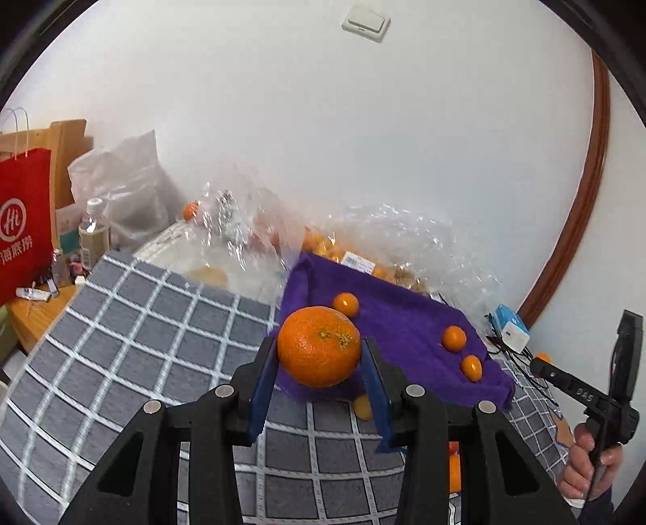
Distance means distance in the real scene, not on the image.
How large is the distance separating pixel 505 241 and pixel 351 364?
2.150 ft

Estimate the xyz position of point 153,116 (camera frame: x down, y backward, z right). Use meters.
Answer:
(-0.378, -0.385, -0.383)

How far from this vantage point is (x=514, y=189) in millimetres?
457

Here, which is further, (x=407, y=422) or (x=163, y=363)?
(x=163, y=363)

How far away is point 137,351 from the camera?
160mm

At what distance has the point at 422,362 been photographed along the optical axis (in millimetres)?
300

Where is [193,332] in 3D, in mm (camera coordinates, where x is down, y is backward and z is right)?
(48, -206, -116)

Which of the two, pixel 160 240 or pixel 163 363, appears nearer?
pixel 163 363

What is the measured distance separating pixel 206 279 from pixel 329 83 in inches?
16.79

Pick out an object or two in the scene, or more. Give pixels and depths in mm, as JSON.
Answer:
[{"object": "big dimpled orange", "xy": [318, 346], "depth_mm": 104}, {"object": "purple towel", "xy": [407, 335], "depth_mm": 342}]

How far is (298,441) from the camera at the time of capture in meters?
0.162

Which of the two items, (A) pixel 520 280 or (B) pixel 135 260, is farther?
(A) pixel 520 280

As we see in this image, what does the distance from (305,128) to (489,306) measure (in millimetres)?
684

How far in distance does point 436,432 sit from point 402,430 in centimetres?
1.1

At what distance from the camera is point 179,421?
6.2cm

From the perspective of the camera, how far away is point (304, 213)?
504 mm

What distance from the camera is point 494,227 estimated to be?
50.9cm

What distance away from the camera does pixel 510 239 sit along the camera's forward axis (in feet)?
1.709
